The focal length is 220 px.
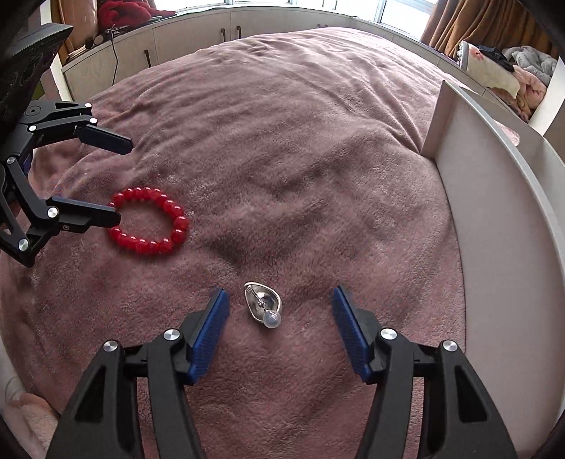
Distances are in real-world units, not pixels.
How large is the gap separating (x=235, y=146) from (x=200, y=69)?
20.2 cm

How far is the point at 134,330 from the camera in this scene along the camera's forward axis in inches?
3.81

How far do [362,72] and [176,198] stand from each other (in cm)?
34.0

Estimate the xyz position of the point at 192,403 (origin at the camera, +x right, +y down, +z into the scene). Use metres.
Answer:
(-0.048, 0.092, 0.083)

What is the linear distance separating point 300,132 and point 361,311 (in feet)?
0.506

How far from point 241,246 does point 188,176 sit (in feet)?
0.241

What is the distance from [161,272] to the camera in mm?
119

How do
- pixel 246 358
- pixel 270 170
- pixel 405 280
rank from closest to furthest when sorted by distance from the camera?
pixel 246 358, pixel 405 280, pixel 270 170

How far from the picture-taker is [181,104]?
0.667 ft

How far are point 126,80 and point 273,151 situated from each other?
35.0 centimetres

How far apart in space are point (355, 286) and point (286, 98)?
0.658 feet

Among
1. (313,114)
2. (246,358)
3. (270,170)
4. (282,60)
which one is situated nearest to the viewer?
(246,358)

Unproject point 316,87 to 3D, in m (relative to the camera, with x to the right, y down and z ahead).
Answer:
(0.042, -0.176, 0.231)

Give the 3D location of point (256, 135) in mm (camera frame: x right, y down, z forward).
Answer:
(-22, -80, 176)

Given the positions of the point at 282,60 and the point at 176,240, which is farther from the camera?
the point at 282,60

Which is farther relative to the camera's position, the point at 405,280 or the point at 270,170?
the point at 270,170

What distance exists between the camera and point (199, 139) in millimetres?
175

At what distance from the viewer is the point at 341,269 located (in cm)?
12.9

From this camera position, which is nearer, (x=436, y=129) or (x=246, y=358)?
(x=246, y=358)

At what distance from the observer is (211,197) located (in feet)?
0.484

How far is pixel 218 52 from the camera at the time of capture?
0.928ft

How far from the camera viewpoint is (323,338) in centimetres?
10.8

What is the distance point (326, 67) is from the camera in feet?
0.881
